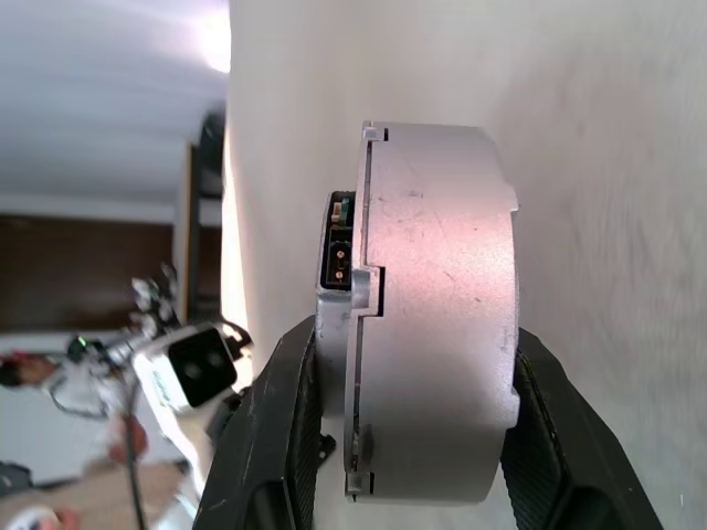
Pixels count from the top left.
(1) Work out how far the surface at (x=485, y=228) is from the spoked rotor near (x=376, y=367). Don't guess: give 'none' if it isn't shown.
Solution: none
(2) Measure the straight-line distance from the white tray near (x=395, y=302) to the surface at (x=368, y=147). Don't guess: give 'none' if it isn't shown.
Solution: none
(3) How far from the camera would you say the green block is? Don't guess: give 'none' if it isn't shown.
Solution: none
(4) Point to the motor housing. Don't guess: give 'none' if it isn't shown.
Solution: (x=435, y=331)
